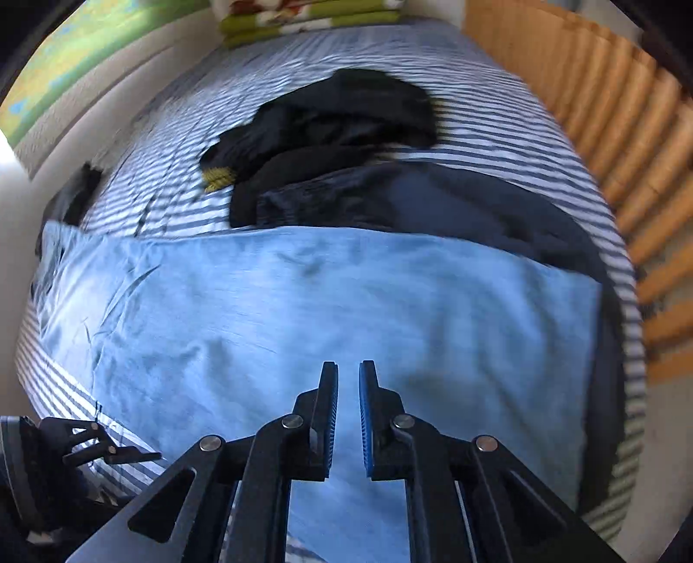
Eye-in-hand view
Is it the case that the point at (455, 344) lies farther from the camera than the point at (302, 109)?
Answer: No.
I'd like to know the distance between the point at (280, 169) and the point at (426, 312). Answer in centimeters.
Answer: Approximately 18.0 cm.
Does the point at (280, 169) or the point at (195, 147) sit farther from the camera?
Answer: The point at (195, 147).
